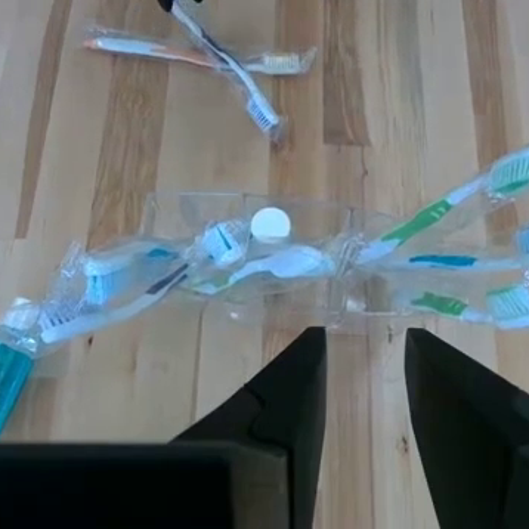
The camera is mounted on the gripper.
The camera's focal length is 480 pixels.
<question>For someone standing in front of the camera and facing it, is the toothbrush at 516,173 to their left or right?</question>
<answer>left</answer>
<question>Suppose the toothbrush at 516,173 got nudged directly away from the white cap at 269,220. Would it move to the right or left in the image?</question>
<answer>right</answer>
